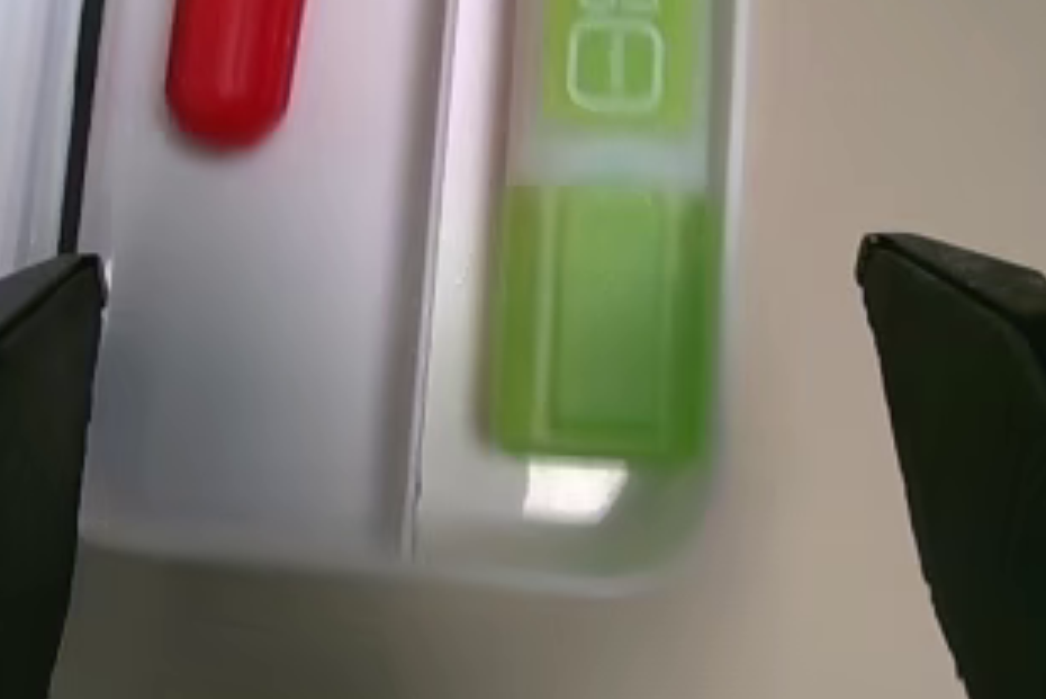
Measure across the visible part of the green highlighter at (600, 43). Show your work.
Real span: about 2.5 cm
Endpoints: (517, 39), (713, 49)
Apparent span = sqrt((713 - 517)^2 + (49 - 39)^2) = 196 px
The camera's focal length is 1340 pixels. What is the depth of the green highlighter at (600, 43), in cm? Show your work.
Distance from the camera = focal length * real span / apparent span = 1340 * 2.5 / 196 = 17.1 cm
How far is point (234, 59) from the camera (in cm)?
16.3
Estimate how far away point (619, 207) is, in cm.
16.1
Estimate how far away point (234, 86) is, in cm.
16.3
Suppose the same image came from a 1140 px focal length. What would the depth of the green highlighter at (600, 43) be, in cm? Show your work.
Distance from the camera = focal length * real span / apparent span = 1140 * 2.5 / 196 = 14.5 cm
